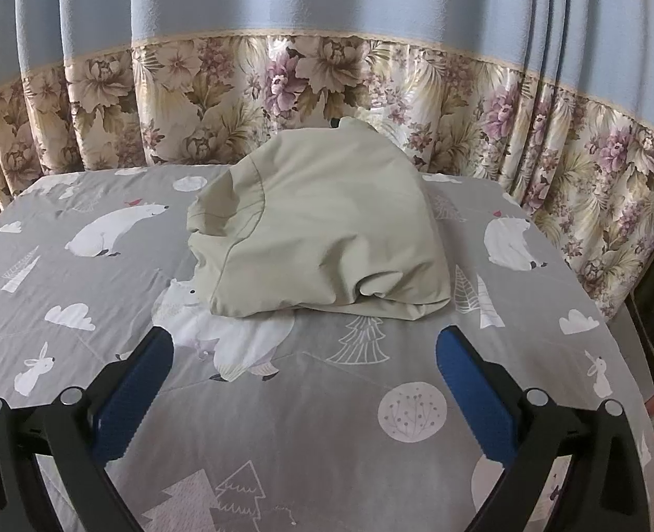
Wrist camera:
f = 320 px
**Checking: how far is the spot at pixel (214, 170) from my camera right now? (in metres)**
Approx. 0.528 metres.

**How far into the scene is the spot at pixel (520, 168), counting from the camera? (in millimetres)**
Approx. 623 millimetres.

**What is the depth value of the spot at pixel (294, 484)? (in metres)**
Approx. 0.188 metres.

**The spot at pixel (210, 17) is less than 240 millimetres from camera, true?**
No.

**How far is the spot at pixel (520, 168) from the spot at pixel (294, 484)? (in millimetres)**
Approx. 742 millimetres.

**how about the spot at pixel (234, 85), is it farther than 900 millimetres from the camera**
No.

